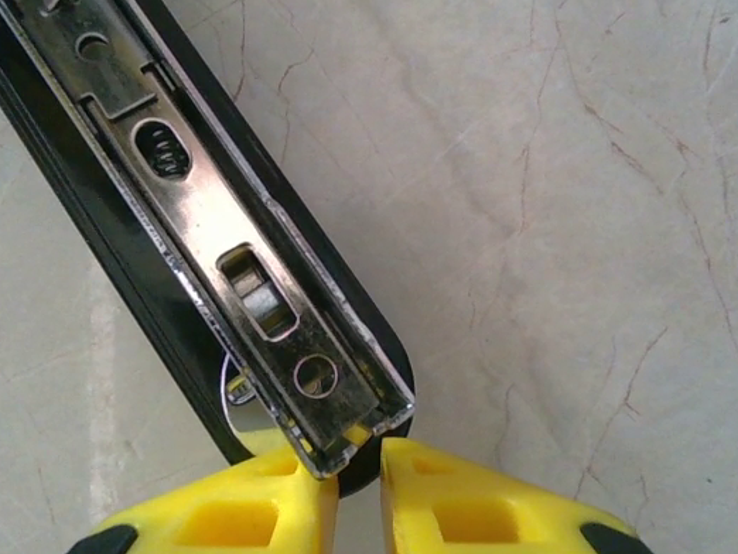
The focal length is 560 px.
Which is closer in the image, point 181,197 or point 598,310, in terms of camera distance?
point 181,197

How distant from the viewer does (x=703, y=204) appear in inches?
4.18

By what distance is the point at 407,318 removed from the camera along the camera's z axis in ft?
0.351

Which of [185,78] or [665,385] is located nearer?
[185,78]

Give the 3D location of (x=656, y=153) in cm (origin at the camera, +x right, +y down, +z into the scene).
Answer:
(5.4, -2.3, 10.6)

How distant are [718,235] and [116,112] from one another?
0.349 ft

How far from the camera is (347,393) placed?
7.1 cm

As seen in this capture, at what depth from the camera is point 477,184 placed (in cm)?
10.6

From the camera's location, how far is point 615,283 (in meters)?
0.107

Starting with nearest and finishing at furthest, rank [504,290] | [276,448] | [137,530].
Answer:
[137,530] < [276,448] < [504,290]

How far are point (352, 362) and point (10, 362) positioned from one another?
0.078 meters

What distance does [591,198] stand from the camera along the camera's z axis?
106 mm

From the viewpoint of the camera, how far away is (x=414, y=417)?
10.8 centimetres

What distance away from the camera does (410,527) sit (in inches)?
2.52

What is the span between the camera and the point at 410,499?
0.070 metres

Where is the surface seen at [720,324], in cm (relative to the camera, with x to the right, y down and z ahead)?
(6.6, 0.9, 10.7)

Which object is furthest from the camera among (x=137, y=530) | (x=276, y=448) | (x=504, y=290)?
(x=504, y=290)

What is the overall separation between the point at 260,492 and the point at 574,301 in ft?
0.221

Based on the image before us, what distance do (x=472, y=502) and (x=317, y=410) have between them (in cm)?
2.3

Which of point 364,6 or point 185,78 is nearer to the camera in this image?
point 185,78

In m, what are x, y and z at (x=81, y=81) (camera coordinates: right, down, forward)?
(-0.039, -0.026, 0.072)

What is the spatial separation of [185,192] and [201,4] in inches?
2.11

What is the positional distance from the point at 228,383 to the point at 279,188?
32 millimetres
